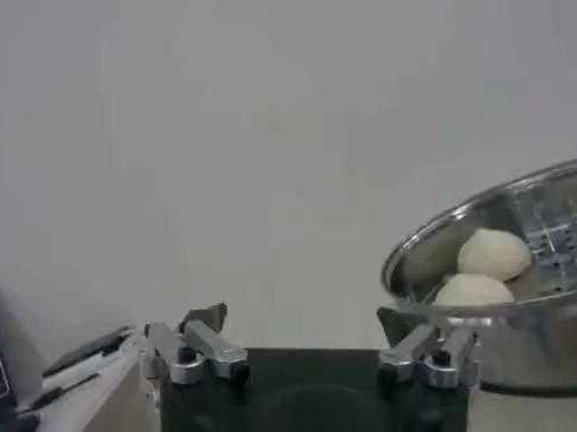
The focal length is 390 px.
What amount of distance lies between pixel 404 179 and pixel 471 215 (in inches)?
7.39

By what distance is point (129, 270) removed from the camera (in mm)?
719

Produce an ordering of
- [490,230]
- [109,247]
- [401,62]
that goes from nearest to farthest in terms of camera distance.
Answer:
1. [490,230]
2. [401,62]
3. [109,247]

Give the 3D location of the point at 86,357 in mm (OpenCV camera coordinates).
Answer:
(-364, 255, 688)

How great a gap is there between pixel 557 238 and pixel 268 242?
429mm

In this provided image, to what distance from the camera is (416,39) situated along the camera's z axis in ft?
2.020

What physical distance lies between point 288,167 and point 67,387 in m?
0.518

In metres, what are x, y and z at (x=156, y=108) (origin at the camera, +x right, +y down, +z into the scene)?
(-0.226, -0.184, 0.661)

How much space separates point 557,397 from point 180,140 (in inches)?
23.85

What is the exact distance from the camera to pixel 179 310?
0.732m

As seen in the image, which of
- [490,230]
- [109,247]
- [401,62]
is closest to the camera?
[490,230]

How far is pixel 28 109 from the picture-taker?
668mm

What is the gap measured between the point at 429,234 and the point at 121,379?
506mm

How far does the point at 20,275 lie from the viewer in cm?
72.6

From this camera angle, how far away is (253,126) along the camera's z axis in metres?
0.659

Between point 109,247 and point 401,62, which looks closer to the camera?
point 401,62

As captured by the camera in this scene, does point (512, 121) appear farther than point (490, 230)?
Yes

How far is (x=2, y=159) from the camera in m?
0.686

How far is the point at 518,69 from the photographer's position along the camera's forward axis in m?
0.614

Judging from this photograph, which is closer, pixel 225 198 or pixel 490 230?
pixel 490 230

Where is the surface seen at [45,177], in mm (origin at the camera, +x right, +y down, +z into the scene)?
(-439, -69, 690)

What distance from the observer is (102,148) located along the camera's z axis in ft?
2.221

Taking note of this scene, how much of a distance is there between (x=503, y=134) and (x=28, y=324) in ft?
3.056
